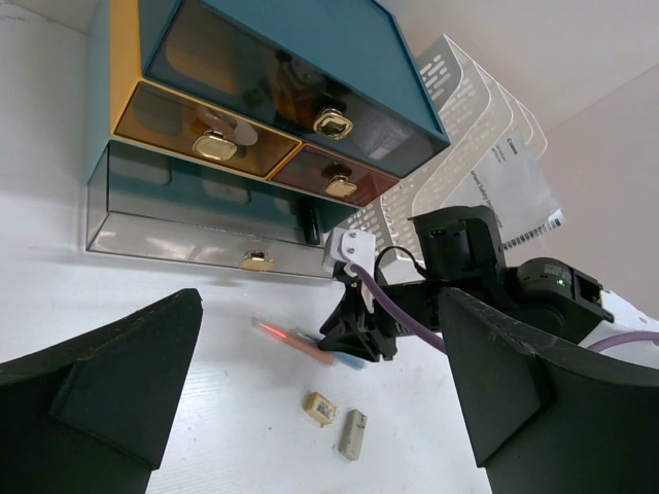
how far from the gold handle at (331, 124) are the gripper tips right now 27 centimeters
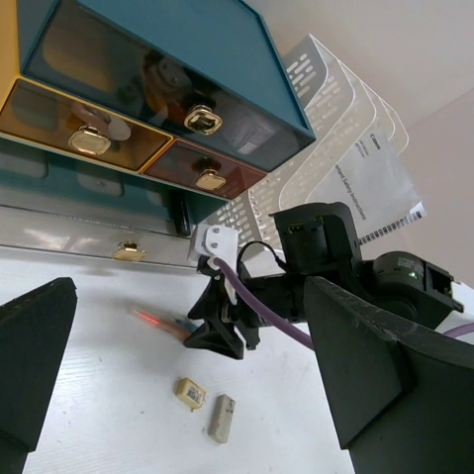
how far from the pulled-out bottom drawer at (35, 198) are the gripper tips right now 36 centimeters
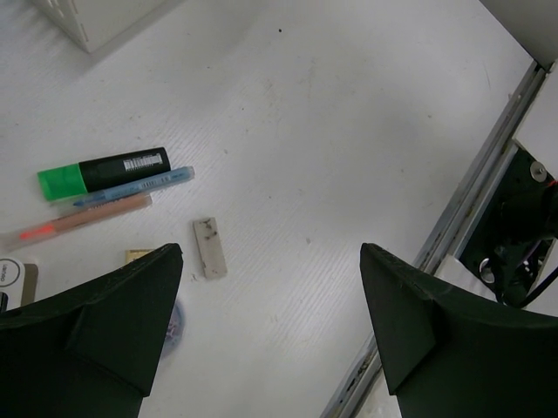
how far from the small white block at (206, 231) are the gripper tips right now 18 centimeters
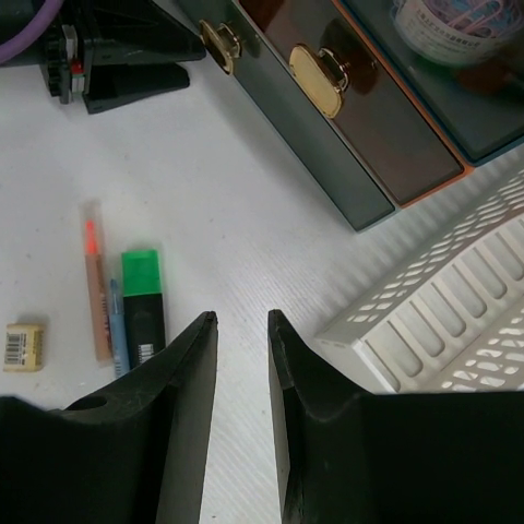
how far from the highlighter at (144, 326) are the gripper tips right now 17 centimeters
